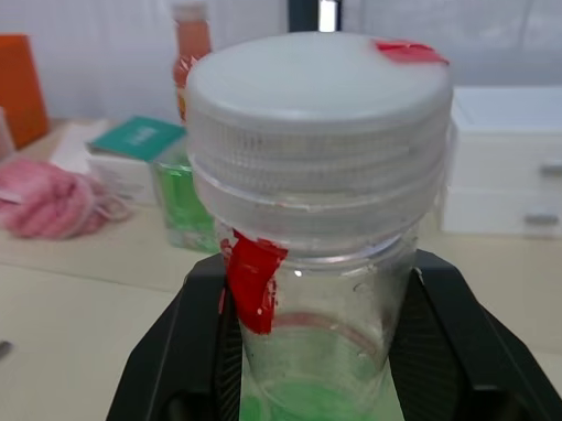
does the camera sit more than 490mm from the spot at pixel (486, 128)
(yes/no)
No
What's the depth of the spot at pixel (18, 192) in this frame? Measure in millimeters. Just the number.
475
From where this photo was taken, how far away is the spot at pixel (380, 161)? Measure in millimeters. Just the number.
55
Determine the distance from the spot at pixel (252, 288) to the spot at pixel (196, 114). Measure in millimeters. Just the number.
27
